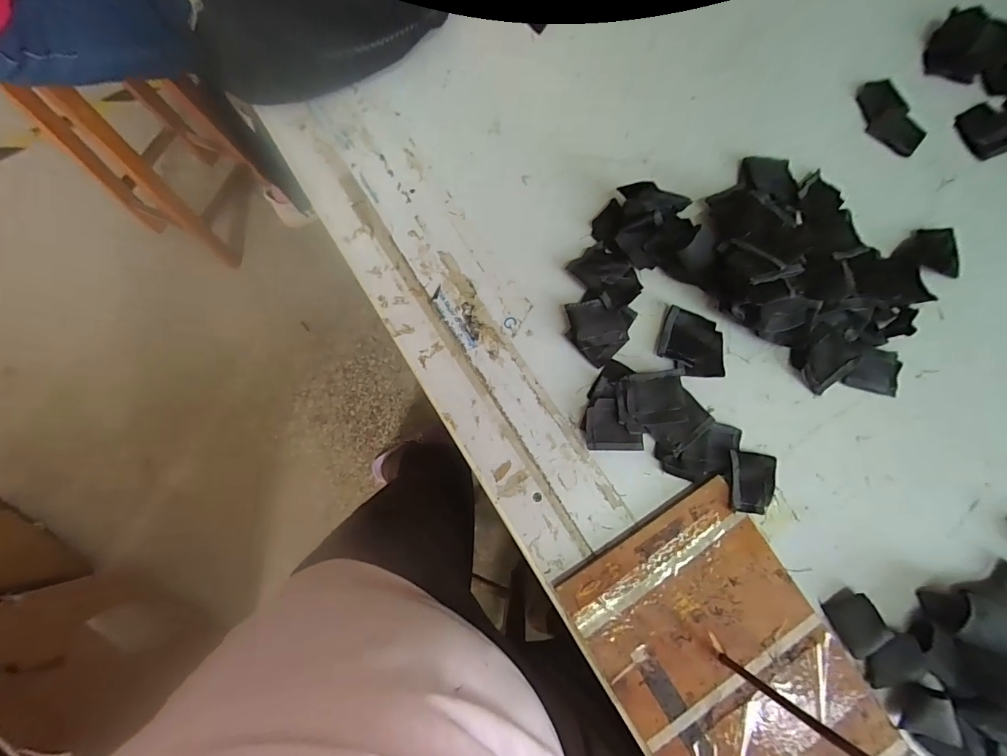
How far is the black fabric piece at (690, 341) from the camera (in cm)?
42.0
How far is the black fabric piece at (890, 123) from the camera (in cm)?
48.6
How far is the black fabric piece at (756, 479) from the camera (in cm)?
39.3
